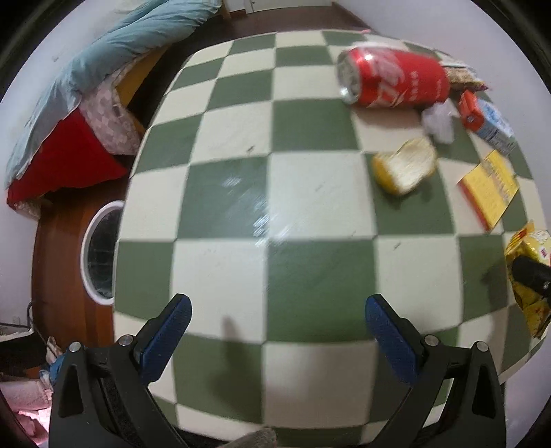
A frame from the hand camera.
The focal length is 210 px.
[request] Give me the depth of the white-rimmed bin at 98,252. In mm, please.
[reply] 440 mm
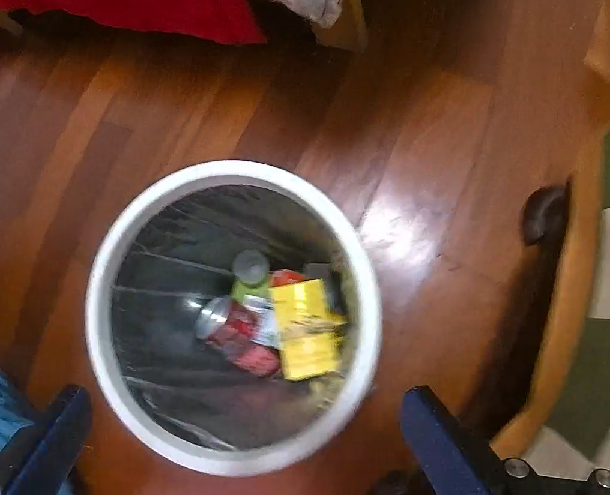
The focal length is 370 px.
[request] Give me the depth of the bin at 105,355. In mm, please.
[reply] 281 mm
